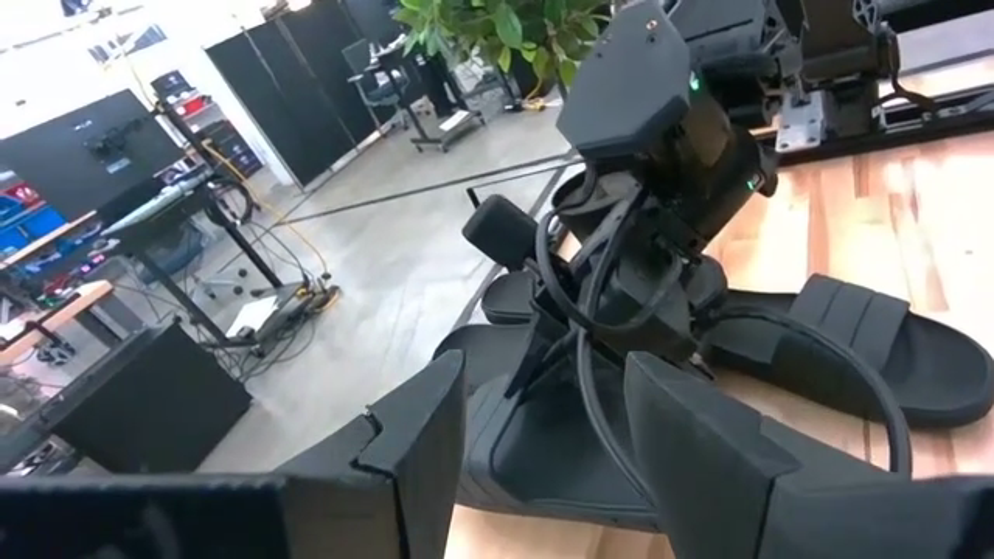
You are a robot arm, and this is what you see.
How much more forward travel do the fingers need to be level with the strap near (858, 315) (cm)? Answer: 24.4
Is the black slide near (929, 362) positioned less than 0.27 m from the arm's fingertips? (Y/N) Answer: N.
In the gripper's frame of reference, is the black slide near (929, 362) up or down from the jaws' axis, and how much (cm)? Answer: 11.9 down
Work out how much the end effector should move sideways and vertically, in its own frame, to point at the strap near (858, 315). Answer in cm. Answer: 25.3 to the right, then 9.3 down
